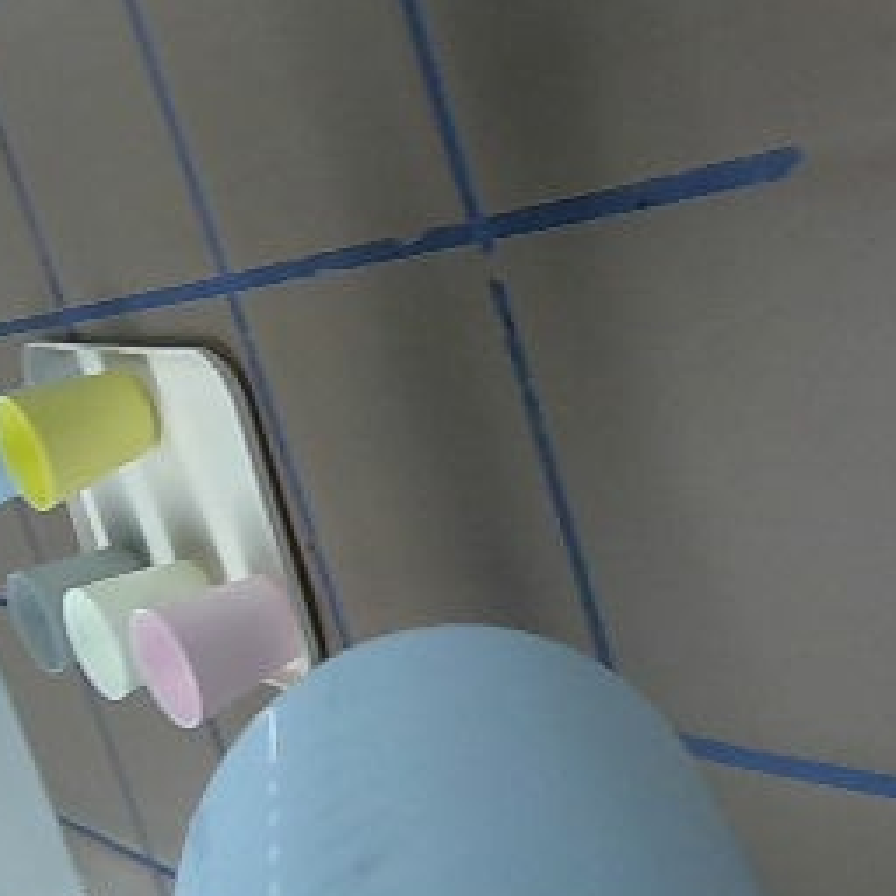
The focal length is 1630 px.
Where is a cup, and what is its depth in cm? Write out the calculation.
Pixel: (208, 649)
Opposite edges: (140, 677), (300, 628)
Size in the image = √((300 − 140)² + (677 − 628)²) = 167 px
True size ≈ 10.4 cm
Depth = focal length × true size ÷ size in the image = 1630 × 10.4 ÷ 167 = 101.5 cm
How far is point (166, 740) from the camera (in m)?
1.268
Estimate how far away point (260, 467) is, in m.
0.946
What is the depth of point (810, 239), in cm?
55.4
